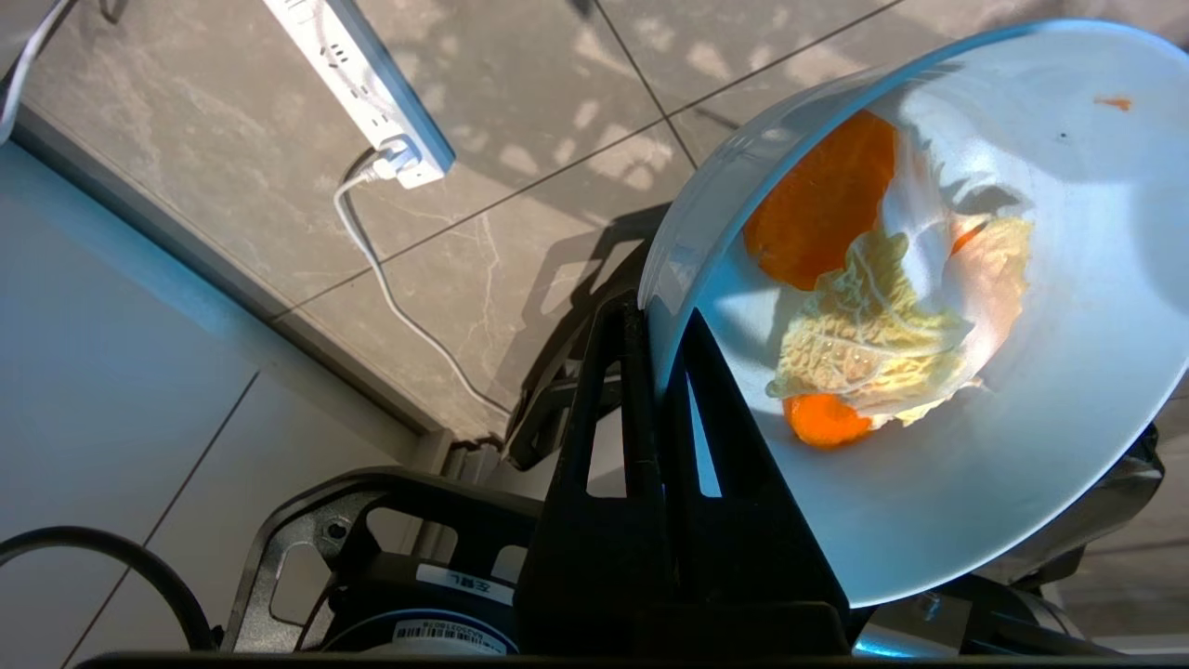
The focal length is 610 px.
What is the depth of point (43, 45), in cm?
59.9
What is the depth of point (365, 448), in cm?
92.1
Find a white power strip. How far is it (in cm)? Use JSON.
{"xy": [328, 29], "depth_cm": 50.7}
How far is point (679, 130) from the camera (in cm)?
56.0
